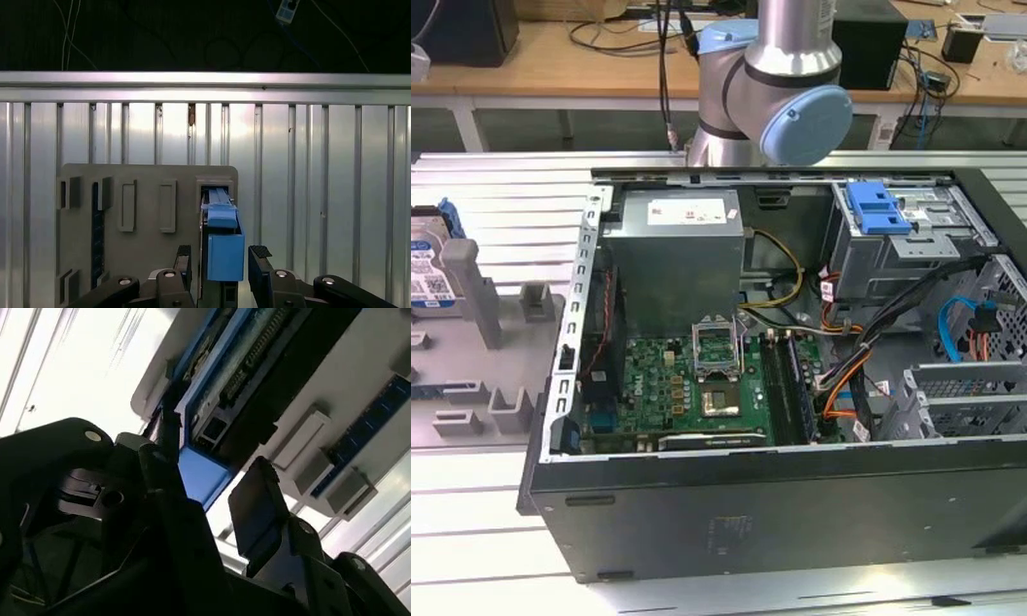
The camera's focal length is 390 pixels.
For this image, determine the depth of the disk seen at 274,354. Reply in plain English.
Around 12.7 cm.
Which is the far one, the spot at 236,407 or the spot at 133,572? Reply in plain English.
The spot at 236,407.
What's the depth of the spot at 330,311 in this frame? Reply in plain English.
Looks like 12.0 cm.
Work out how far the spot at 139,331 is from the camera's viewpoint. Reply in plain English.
Its depth is about 27.0 cm.
